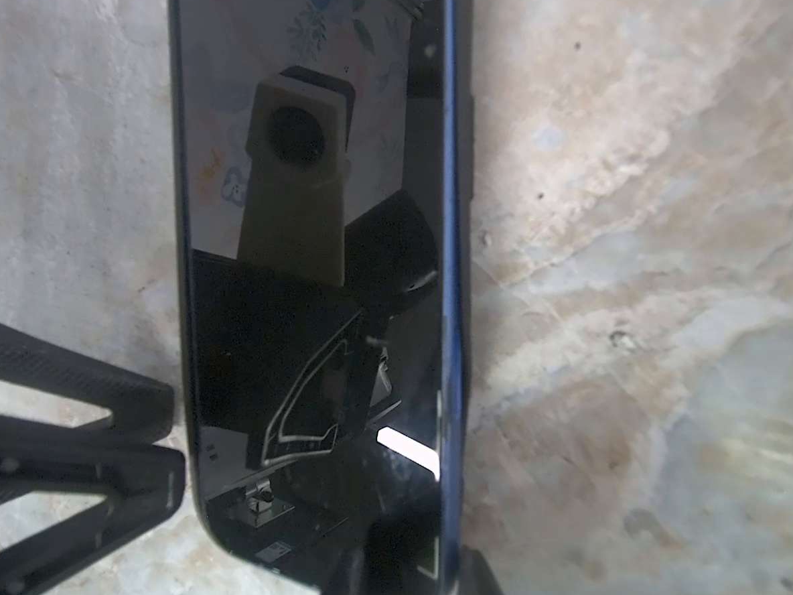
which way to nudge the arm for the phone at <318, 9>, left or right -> left
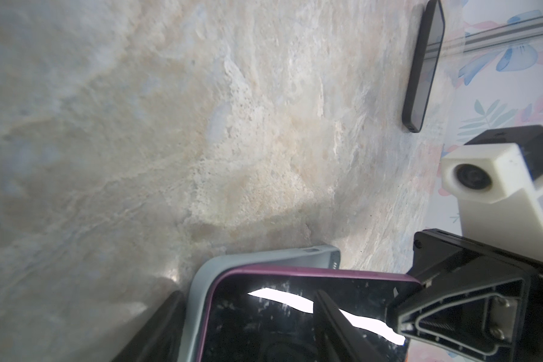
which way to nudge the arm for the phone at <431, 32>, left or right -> right
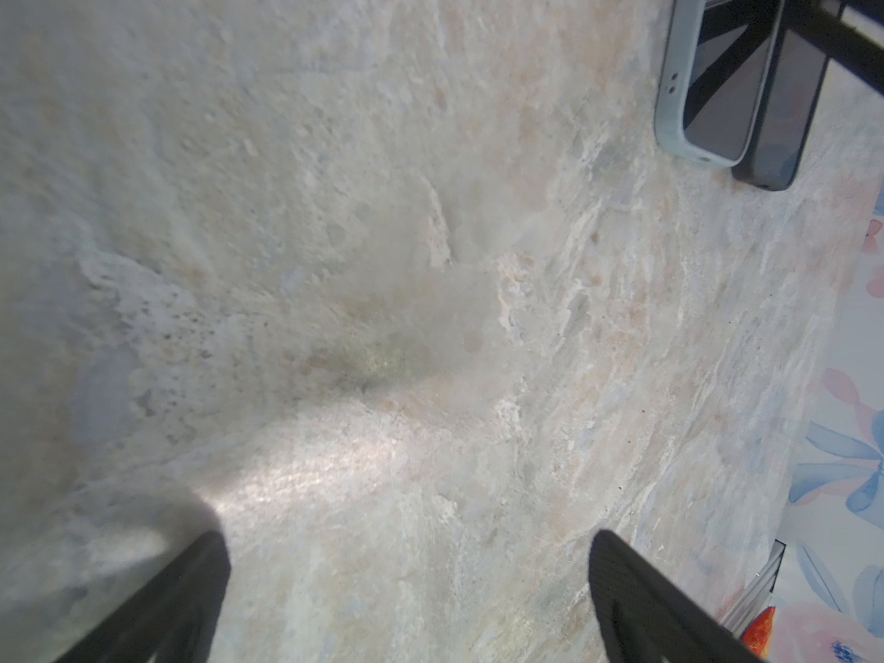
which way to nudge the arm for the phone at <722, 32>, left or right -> right
